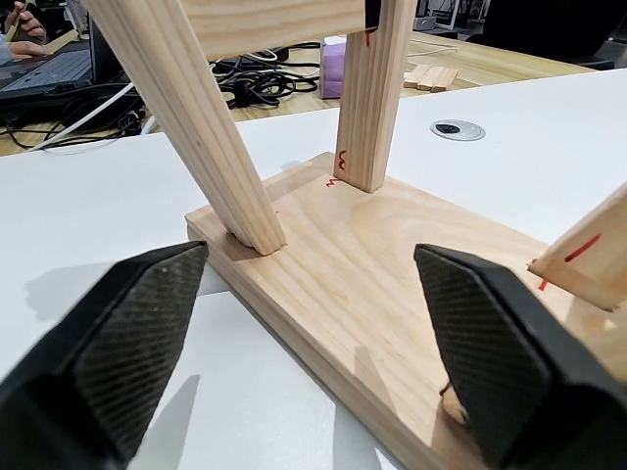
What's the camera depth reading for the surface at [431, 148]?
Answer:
0.338 m
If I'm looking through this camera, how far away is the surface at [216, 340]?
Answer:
0.163 m
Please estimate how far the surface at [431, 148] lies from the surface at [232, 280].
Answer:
0.279 m
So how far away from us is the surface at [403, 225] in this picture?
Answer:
0.177 m
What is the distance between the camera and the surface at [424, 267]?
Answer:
0.092 m
